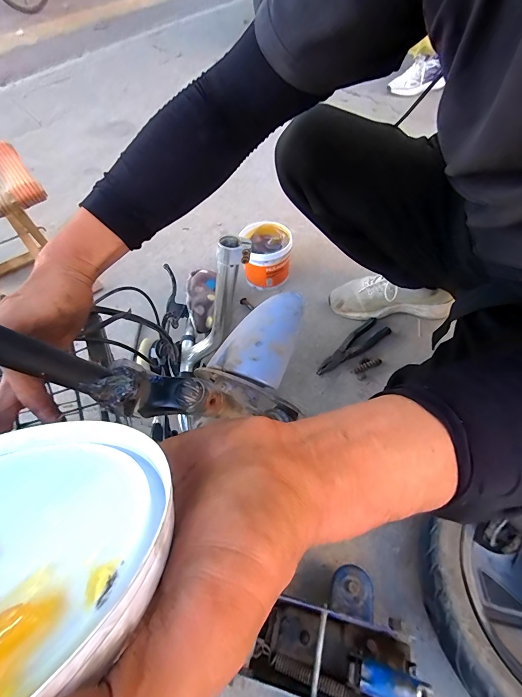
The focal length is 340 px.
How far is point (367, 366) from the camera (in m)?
0.678
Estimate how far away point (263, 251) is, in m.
0.756
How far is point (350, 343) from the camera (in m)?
0.703
